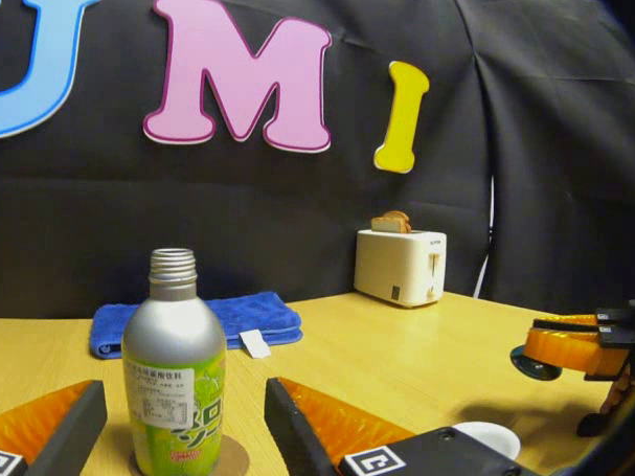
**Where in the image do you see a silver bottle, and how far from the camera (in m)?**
175,371, 0.112 meters

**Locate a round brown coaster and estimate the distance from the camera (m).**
220,475, 0.149 meters

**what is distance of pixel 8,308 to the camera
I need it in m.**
~0.293 meters

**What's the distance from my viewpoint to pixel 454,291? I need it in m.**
~0.804 meters

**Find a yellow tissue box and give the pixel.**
Not in this picture

